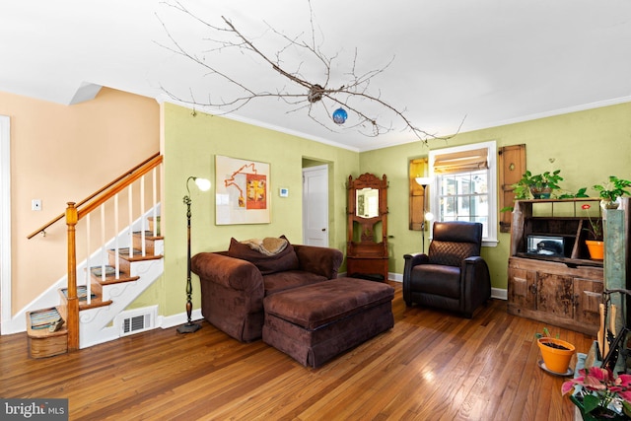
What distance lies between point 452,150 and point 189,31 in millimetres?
3792

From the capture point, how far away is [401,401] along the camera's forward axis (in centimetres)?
185

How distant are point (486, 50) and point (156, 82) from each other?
9.25 ft

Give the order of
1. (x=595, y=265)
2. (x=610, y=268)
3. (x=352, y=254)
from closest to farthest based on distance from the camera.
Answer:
(x=610, y=268), (x=595, y=265), (x=352, y=254)

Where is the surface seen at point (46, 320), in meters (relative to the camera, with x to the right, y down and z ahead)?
(-2.45, 1.01, 2.68)

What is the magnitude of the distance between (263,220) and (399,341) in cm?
220

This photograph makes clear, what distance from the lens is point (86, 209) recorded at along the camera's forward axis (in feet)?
8.56

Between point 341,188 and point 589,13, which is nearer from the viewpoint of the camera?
point 589,13

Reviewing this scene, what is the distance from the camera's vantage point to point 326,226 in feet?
16.6

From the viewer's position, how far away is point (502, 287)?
3.98m

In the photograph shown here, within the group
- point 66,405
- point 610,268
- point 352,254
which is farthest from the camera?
point 352,254

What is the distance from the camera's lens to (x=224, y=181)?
3.52 m

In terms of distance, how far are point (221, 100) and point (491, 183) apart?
3.63 metres

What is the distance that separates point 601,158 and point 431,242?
6.87 ft

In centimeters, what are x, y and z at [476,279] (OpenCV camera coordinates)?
(182, 78, 332)

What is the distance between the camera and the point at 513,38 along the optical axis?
81.8 inches

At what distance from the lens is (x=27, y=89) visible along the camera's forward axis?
2840mm

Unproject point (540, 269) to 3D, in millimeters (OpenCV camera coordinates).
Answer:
(2414, 634, 3145)

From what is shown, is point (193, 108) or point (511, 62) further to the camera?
point (193, 108)

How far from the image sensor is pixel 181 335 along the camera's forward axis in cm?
285

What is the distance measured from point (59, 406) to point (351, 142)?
4.53 metres

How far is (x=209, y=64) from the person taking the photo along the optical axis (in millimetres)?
2398

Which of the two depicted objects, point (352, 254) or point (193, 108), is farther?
point (352, 254)
